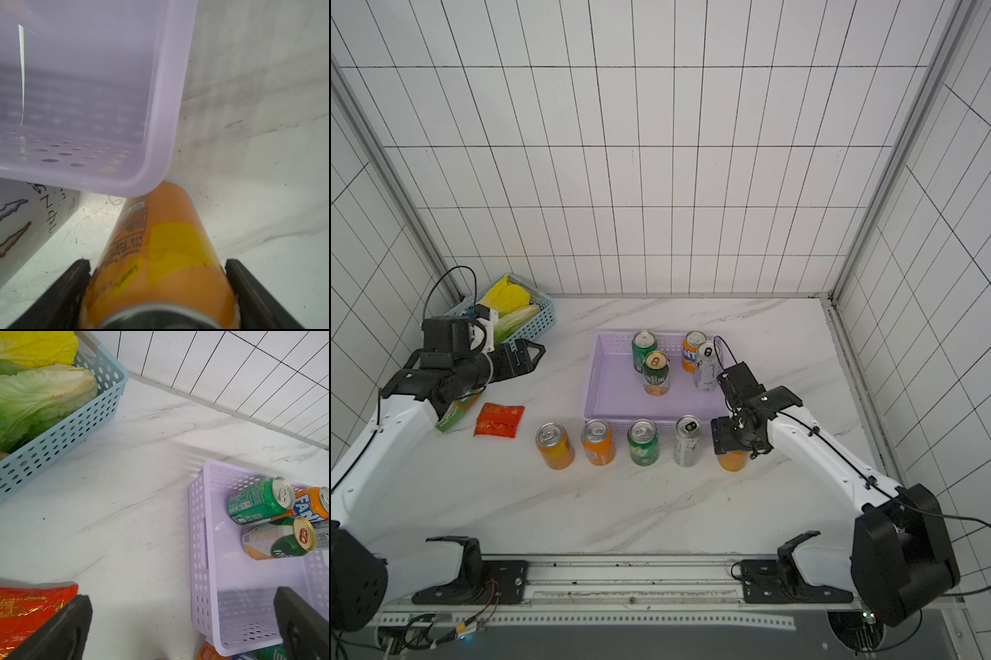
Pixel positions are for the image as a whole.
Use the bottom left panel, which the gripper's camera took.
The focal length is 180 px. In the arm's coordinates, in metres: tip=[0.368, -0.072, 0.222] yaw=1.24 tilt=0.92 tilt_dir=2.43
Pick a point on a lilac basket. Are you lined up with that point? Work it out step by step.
Lilac basket: pixel (197, 547)
Where the gripper would land if lowered vertically: (111, 582)
Gap right in the image ≈ 0.125 m
Gap up in the image ≈ 0.046 m
Image right, in the arm's axes = (cos(yaw), sin(yaw)) = (cos(1.24), sin(1.24)) = (0.325, 0.946)
Image up, in the arm's axes = (-sin(yaw), cos(yaw)) = (-0.946, 0.325)
Move = gap right × image right + gap up × image up = 0.125 × (0.325, 0.946) + 0.046 × (-0.946, 0.325) = (-0.003, 0.133) m
New position = tip + move = (0.368, -0.072) + (-0.003, 0.133) = (0.365, 0.061) m
Distance to move = √((-0.003)² + 0.133²) = 0.133 m
Lined up (within 0.02 m)? 0.133 ≥ 0.02, so no
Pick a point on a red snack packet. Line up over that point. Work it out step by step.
Red snack packet: pixel (14, 613)
Where the gripper would land if lowered vertically: (111, 582)
Gap right in the image ≈ -0.103 m
Gap up in the image ≈ -0.026 m
Image right, in the arm's axes = (cos(yaw), sin(yaw)) = (cos(1.24), sin(1.24)) = (0.325, 0.946)
Image up, in the arm's axes = (-sin(yaw), cos(yaw)) = (-0.946, 0.325)
Move = gap right × image right + gap up × image up = -0.103 × (0.325, 0.946) + (-0.026) × (-0.946, 0.325) = (-0.009, -0.106) m
New position = tip + move = (0.368, -0.072) + (-0.009, -0.106) = (0.359, -0.178) m
Distance to move = √((-0.009)² + (-0.106)²) = 0.106 m
Lined up before the move (within 0.02 m)? 0.106 ≥ 0.02, so no
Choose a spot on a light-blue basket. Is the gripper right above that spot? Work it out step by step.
Light-blue basket: pixel (36, 459)
Where the gripper would land if lowered vertically: (111, 582)
Gap right in the image ≈ -0.113 m
Gap up in the image ≈ 0.138 m
Image right, in the arm's axes = (cos(yaw), sin(yaw)) = (cos(1.24), sin(1.24)) = (0.325, 0.946)
Image up, in the arm's axes = (-sin(yaw), cos(yaw)) = (-0.946, 0.325)
Move = gap right × image right + gap up × image up = -0.113 × (0.325, 0.946) + 0.138 × (-0.946, 0.325) = (-0.167, -0.062) m
New position = tip + move = (0.368, -0.072) + (-0.167, -0.062) = (0.201, -0.134) m
Distance to move = √((-0.167)² + (-0.062)²) = 0.178 m
Lined up (within 0.02 m)? 0.178 ≥ 0.02, so no
